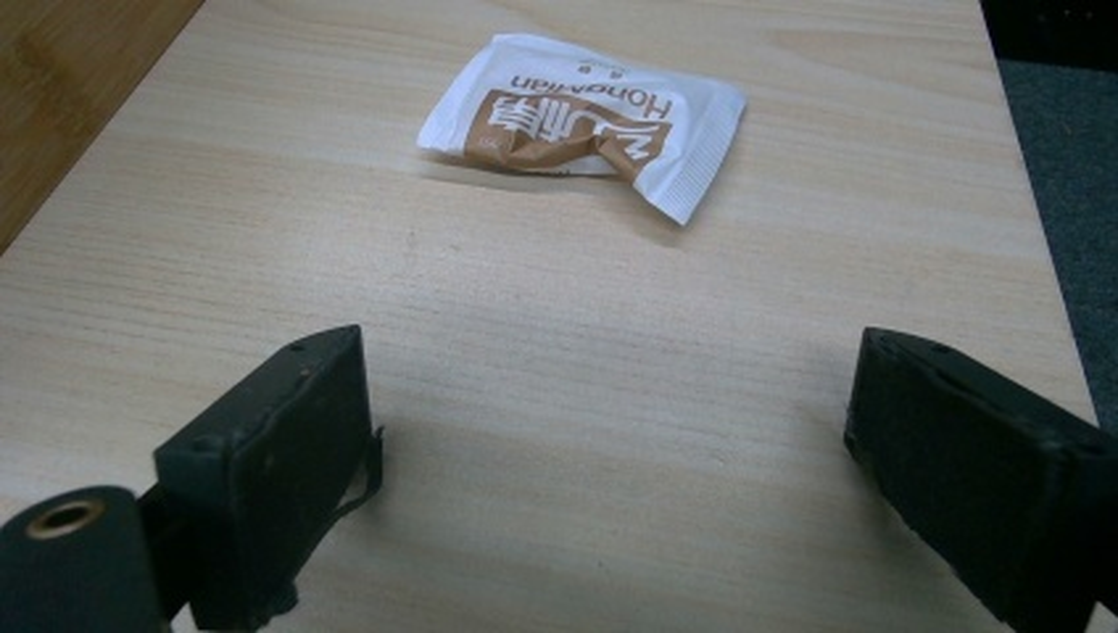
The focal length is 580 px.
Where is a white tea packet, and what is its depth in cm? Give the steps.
Position in the image: (549, 109)
Opposite edges: (454, 81), (720, 158)
Apparent size = √((720 - 454)² + (158 - 81)²) = 277 px
Actual size ≈ 6.7 cm
Distance from the camera = focal length × actual size / apparent size = 580 × 6.7 / 277 = 14.0 cm
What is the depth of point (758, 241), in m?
0.125
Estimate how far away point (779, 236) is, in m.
0.125
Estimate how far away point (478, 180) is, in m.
0.133
